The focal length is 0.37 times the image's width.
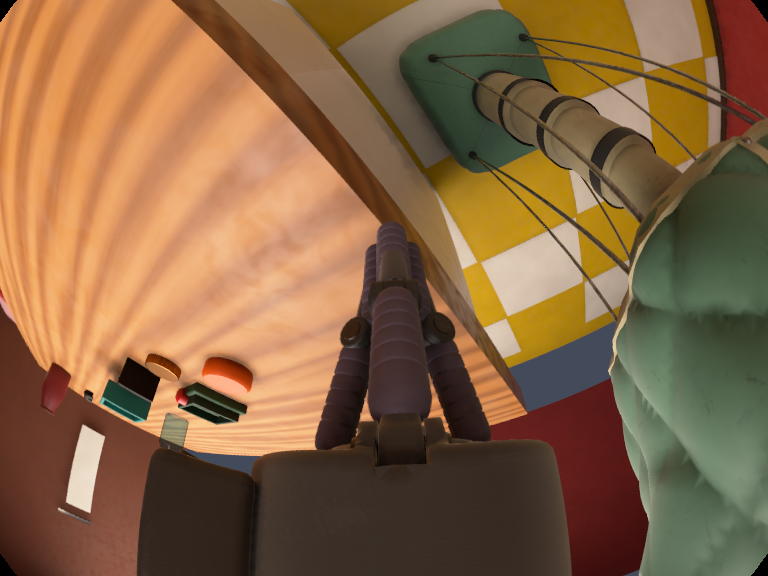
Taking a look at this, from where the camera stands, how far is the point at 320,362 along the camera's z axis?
294 mm

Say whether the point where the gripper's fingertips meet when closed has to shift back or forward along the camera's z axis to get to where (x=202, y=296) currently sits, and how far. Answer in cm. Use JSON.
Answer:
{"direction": "forward", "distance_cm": 8.2}

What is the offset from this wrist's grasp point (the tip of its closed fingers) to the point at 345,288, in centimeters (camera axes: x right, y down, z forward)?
(-3.3, 1.4, 7.9)

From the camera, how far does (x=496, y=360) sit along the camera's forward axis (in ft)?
1.165

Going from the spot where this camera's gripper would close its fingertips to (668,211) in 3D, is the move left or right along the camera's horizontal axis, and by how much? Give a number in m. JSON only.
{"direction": "right", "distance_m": 0.163}

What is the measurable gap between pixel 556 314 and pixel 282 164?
84.77 inches

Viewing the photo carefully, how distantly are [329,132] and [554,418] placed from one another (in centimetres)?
451.9

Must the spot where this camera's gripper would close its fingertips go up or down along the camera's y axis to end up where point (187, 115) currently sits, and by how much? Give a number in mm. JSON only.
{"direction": "up", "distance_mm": 81}

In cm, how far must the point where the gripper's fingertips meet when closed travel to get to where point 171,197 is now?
15.3

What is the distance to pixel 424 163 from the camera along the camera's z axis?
1037mm

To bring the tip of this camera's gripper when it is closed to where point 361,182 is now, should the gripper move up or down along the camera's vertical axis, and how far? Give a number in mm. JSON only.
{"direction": "up", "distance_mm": 54}

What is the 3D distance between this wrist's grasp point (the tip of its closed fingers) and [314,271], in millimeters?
85

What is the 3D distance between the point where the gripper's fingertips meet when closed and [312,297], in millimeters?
107

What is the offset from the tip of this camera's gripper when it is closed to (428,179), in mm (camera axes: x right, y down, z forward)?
(180, -435, 963)

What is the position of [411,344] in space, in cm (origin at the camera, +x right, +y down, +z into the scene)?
(0.6, 1.3, 6.3)

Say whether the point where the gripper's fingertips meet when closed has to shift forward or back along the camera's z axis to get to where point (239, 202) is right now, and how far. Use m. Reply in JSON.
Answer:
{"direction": "forward", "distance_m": 0.021}

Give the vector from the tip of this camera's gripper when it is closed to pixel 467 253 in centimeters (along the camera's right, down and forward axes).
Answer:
(42.0, -16.2, 124.9)

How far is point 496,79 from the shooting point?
55.2 cm

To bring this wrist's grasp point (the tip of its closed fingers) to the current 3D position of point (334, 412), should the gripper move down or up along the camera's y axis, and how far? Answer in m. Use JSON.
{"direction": "down", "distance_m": 0.056}

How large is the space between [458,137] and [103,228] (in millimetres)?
896
